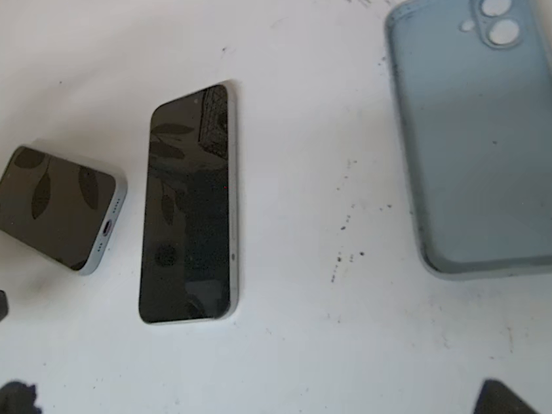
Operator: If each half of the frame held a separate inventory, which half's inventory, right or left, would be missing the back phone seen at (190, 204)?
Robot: Right.
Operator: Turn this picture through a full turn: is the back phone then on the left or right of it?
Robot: Left.
